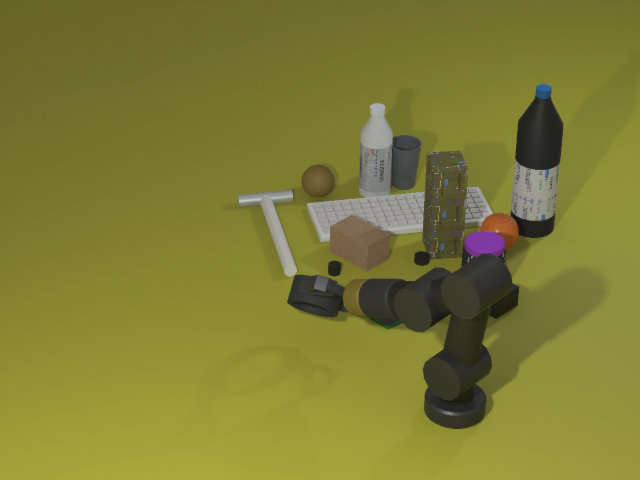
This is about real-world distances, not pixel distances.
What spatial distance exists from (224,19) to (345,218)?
40.29 inches

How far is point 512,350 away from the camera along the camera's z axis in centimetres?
360.8

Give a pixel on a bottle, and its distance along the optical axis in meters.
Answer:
(537,166), 3.845 meters

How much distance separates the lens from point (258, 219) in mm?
3972

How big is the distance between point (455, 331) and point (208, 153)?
3.403 ft

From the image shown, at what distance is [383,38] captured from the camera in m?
4.659

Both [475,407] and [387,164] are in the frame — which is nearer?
[475,407]

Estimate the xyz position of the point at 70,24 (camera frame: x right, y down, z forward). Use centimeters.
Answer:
(-58.7, -50.7, 469.2)

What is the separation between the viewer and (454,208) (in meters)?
3.804

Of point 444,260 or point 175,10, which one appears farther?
point 175,10

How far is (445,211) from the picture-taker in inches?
149.77

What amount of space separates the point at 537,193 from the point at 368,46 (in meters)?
0.883

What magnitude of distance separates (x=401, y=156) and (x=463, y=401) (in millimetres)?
769

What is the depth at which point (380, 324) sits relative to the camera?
366.3cm

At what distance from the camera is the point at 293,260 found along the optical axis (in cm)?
381.1

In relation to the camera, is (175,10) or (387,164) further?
(175,10)

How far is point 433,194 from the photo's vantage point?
3780mm

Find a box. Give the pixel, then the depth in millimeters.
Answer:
(445, 204), 3796 millimeters

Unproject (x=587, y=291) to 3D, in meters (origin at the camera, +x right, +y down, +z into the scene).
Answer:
(0.506, 0.097, 3.775)
